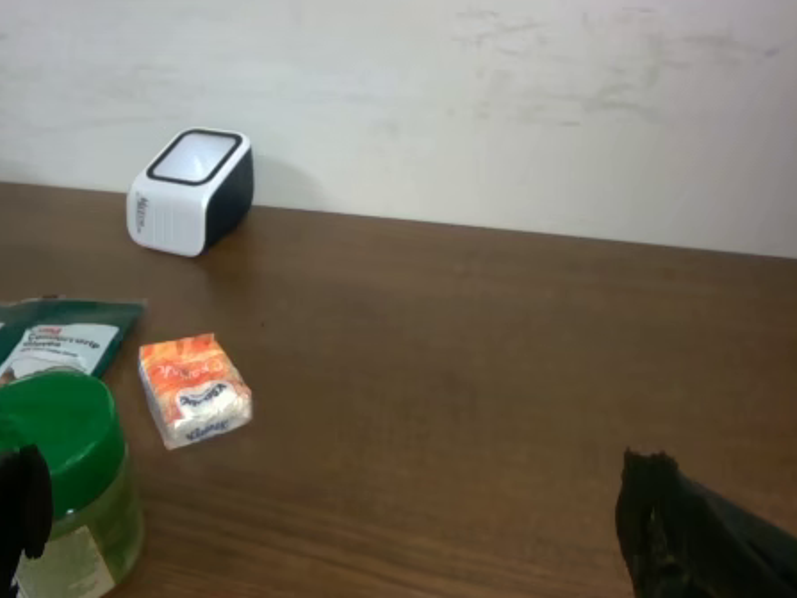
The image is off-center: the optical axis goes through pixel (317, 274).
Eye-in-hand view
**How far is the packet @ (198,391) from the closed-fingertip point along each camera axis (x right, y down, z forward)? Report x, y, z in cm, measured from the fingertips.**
(-6.9, 3.3, 24.3)

